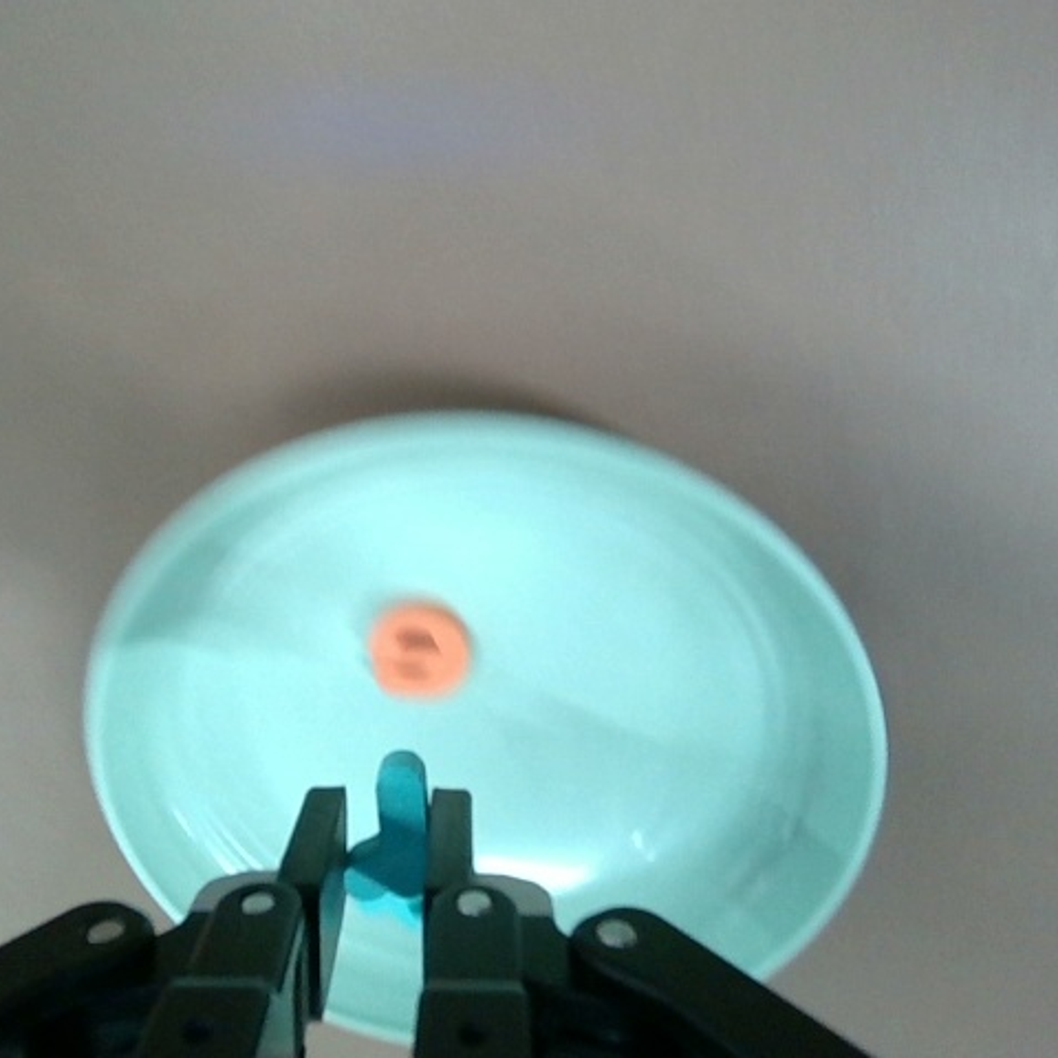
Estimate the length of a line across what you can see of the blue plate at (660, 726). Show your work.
Real size ≈ 18.5 cm
Edge pixels: (97, 640), (882, 720)
Size in the image = sqrt((882 - 97)^2 + (720 - 640)^2) = 789 px
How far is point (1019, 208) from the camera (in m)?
0.172
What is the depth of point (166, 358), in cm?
20.0
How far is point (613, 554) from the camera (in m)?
0.204
